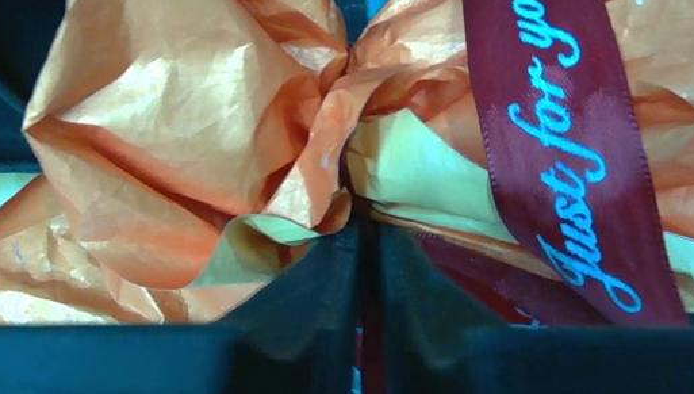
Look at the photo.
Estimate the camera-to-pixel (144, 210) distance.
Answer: It's 114 millimeters away.
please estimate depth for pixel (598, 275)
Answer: Estimated at 102 millimeters.
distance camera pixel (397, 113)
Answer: The camera is 117 millimeters from pixel (397, 113).
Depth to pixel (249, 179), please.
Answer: Roughly 115 millimeters.
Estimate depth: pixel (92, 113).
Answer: Pixel (92, 113) sits about 104 millimeters away.
